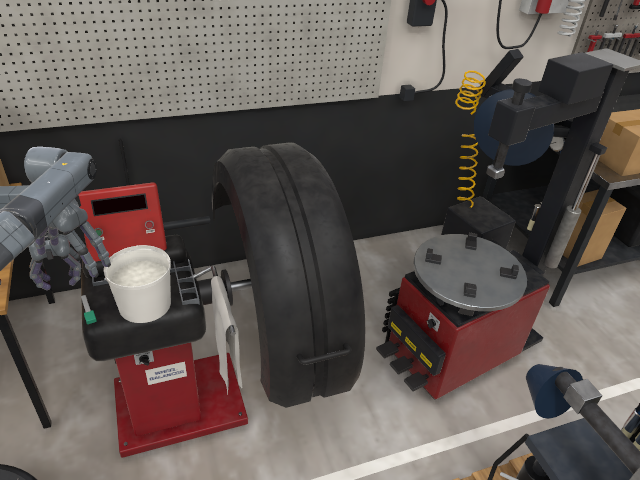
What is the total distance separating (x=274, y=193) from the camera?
1786 mm

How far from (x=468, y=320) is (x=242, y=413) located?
108.1cm

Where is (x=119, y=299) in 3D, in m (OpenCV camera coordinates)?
(-0.664, 0.197, 1.798)

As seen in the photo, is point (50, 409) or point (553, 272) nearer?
point (50, 409)

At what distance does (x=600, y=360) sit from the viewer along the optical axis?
2.89 m

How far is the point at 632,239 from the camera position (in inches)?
127.51

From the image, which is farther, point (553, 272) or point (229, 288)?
point (553, 272)

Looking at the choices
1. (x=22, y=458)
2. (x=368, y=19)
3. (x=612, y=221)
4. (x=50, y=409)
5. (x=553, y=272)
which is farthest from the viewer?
(x=553, y=272)

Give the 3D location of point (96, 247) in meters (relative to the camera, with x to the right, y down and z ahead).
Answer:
(-0.555, 0.019, 1.350)

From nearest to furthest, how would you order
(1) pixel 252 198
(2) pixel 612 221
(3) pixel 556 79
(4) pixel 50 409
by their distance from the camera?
1. (1) pixel 252 198
2. (3) pixel 556 79
3. (4) pixel 50 409
4. (2) pixel 612 221

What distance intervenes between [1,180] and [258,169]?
3.929ft

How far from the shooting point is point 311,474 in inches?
90.10

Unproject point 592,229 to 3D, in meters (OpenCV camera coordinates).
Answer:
(1.427, -0.055, 2.845)

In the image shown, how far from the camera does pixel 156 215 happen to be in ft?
6.69

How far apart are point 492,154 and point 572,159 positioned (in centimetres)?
33.1

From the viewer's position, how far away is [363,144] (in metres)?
3.13

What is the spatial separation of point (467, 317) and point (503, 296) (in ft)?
0.57

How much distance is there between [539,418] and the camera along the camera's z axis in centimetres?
257.6

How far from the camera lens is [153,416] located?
89.48 inches

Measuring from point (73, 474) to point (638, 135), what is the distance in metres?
2.94

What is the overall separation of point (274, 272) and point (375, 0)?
1.62 meters

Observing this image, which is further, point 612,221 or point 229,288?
point 612,221

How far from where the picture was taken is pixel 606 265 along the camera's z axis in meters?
3.15
